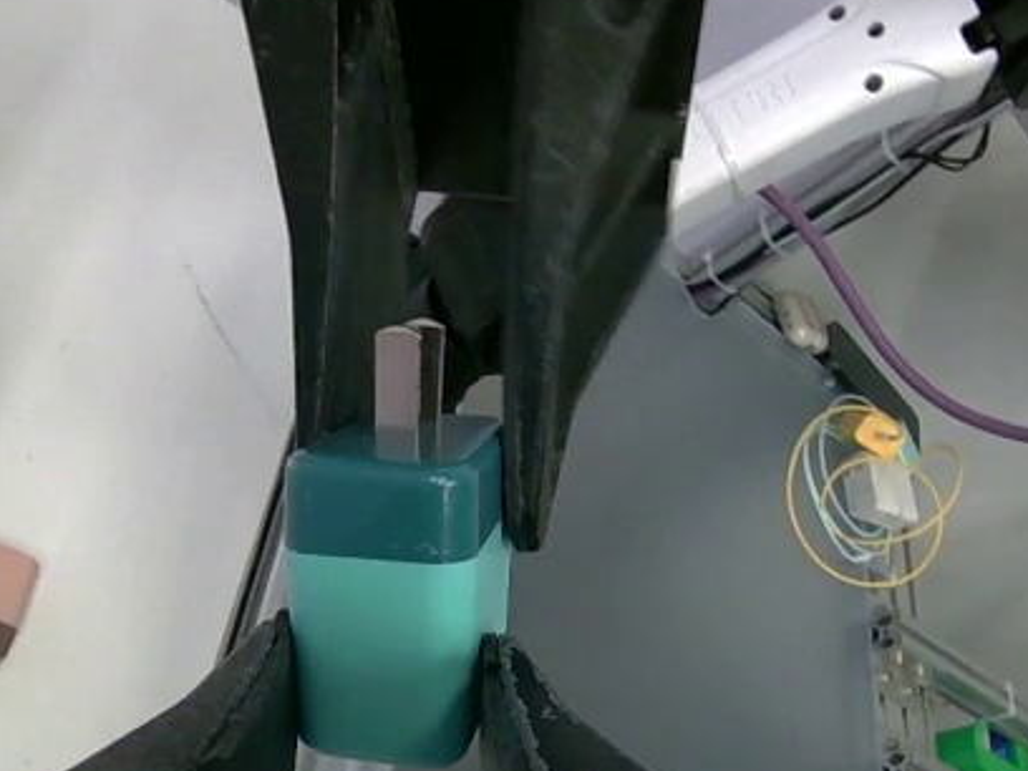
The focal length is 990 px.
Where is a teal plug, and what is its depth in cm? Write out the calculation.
Pixel: (396, 540)
Edge pixels: (392, 331), (402, 762)
Size in the image = sqrt((402 - 392)^2 + (762 - 331)^2) = 431 px
Actual size ≈ 6.1 cm
Depth = focal length * actual size / size in the image = 990 * 6.1 / 431 = 14.0 cm
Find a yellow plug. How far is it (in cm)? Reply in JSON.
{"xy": [878, 432], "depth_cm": 85.3}
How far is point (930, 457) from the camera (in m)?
0.942
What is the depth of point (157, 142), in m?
0.551
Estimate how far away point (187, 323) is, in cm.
51.7
